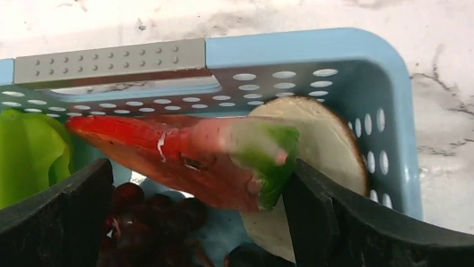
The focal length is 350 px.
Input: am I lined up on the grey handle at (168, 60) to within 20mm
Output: No.
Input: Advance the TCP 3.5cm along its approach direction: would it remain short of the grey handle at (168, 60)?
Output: No.
